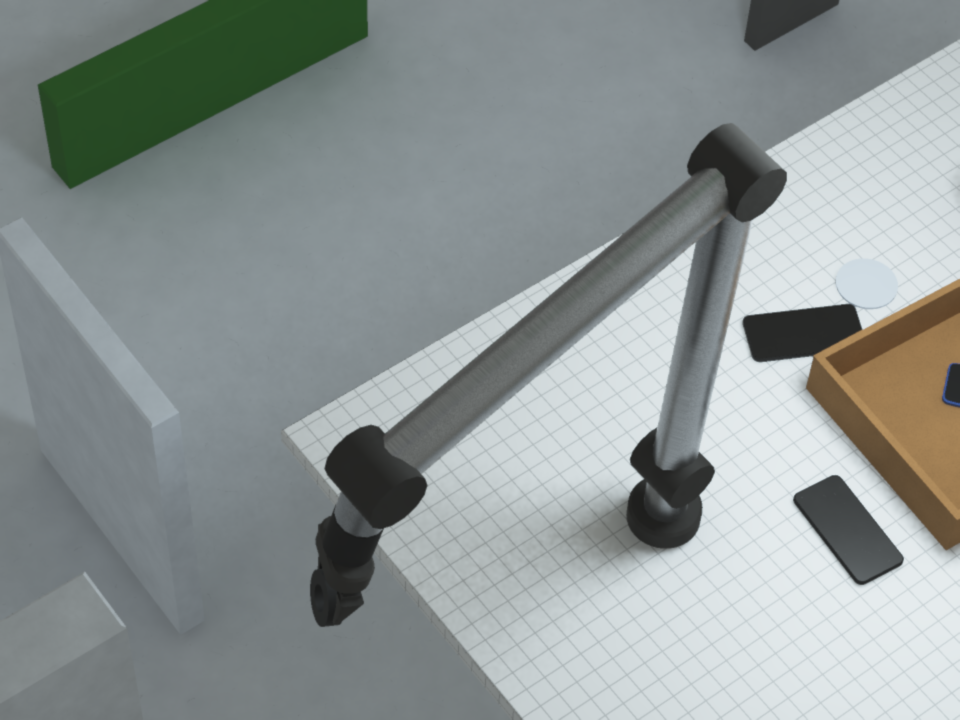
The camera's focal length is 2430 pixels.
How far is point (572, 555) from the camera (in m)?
3.11
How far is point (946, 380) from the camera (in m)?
3.27
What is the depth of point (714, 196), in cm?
256.8
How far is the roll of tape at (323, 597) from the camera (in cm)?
274.5
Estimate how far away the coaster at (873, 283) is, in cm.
338.6
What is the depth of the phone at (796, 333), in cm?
338.1
